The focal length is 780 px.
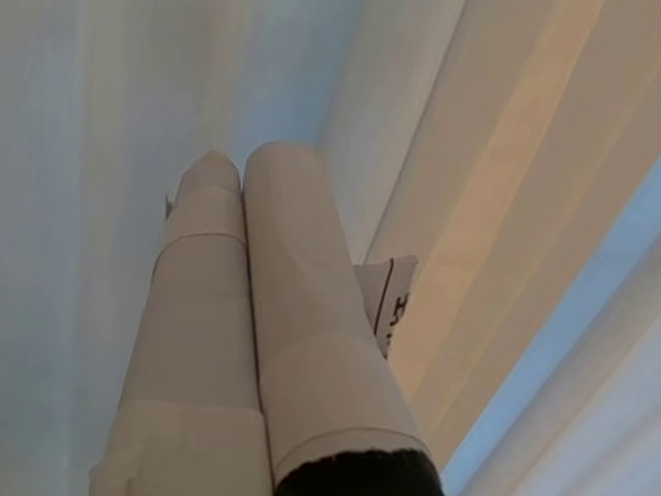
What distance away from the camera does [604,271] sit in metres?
0.652

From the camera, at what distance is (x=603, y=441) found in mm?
818

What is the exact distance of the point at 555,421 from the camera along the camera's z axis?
0.796 metres

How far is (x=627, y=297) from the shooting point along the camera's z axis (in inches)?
26.74

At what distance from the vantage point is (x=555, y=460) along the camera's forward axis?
2.765 ft
